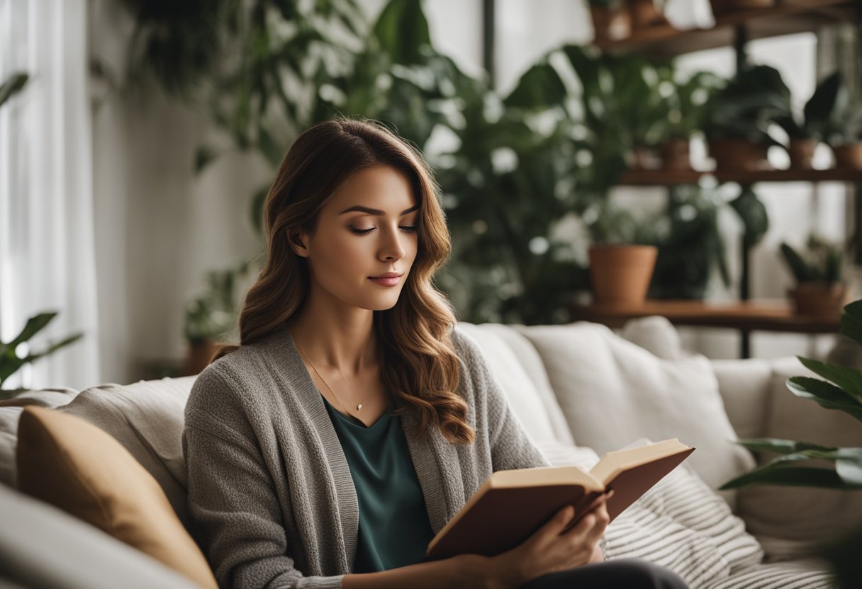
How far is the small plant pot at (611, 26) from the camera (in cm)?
353.5
